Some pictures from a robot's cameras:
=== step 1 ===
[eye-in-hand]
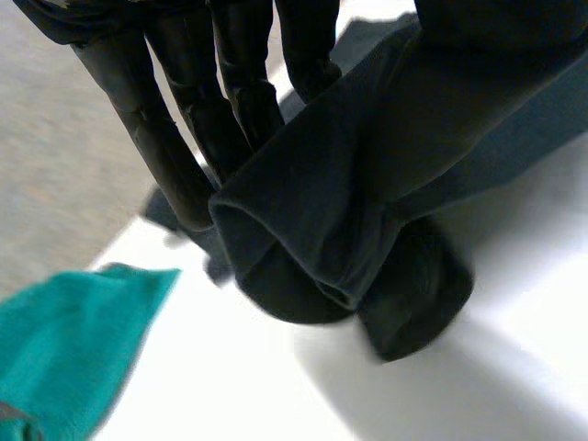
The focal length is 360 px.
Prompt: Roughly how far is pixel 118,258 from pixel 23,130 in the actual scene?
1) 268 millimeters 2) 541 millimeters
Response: 1

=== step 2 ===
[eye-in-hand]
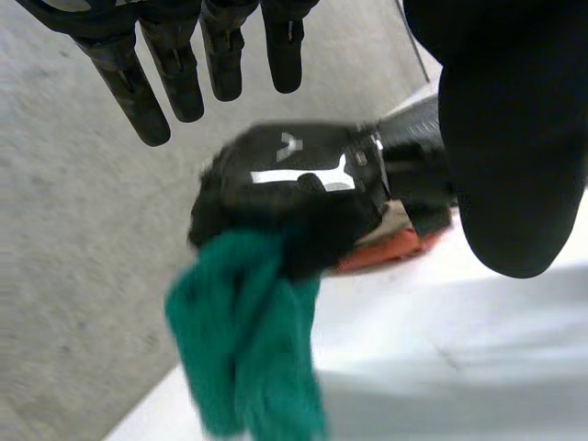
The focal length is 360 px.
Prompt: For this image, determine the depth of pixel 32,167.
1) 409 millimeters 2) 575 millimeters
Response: 2

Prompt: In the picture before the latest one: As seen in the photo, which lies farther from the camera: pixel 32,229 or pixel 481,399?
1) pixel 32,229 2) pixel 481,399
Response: 1

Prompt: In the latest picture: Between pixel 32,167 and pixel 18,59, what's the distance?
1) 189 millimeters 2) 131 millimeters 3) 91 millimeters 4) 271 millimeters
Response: 1

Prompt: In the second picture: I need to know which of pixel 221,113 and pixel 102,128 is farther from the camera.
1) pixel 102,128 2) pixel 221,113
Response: 2

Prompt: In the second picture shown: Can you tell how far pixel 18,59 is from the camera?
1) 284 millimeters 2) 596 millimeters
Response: 2

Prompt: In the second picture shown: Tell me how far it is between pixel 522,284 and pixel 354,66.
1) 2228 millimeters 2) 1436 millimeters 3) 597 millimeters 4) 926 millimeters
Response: 2

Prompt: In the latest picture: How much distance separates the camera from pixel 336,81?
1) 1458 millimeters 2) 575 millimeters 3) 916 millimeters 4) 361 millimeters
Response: 1

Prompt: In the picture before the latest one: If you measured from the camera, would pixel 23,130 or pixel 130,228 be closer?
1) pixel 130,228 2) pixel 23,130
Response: 2

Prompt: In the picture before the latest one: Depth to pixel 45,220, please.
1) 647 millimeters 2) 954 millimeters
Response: 1

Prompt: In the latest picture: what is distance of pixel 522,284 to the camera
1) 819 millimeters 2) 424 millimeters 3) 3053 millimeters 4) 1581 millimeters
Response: 2

